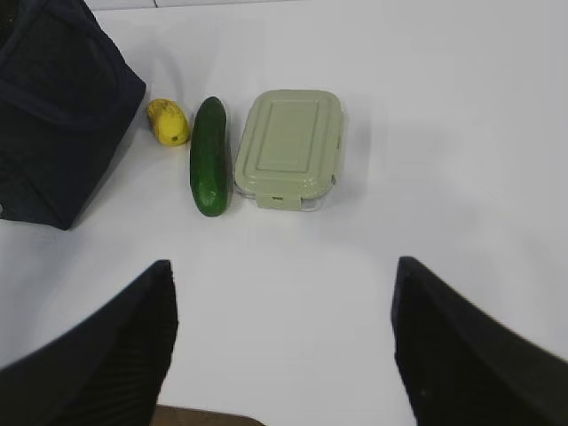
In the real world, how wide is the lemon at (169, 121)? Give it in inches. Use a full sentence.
Measured across, the lemon at (169, 121) comes to 1.7in.

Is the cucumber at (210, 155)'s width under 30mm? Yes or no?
No

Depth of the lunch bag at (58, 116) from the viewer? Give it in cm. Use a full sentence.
In camera coordinates, the lunch bag at (58, 116) has a depth of 42.9cm.

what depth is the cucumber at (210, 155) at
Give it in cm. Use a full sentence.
Looking through the camera, the cucumber at (210, 155) is about 47.3cm away.

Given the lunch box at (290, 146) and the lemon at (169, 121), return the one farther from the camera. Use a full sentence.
For the lunch box at (290, 146) versus the lemon at (169, 121), the deeper object is the lemon.

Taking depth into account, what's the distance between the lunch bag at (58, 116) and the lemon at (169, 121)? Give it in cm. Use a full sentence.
The real-world distance between the lunch bag at (58, 116) and the lemon at (169, 121) is approximately 12.0cm.

